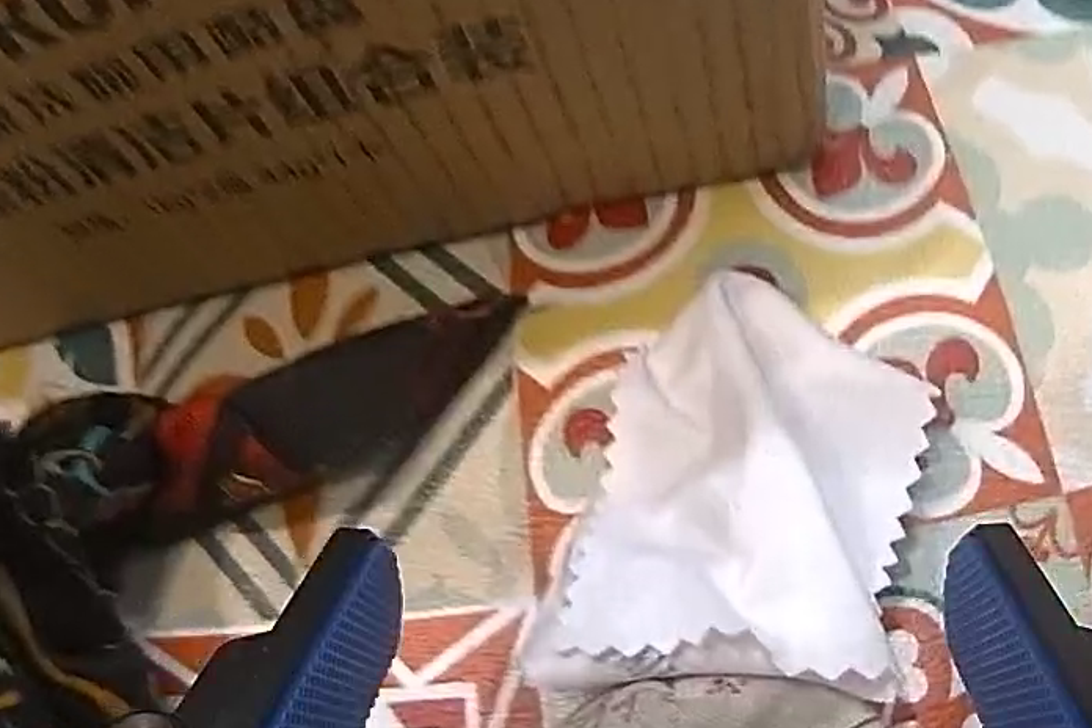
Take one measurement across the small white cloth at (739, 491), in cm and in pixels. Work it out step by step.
Real size ≈ 4.7 cm
Edges: (606, 473), (901, 514)
Size in the image = √((901 - 606)² + (514 - 473)²) = 298 px
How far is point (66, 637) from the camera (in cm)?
13.8
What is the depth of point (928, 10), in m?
0.21
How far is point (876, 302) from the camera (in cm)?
17.5
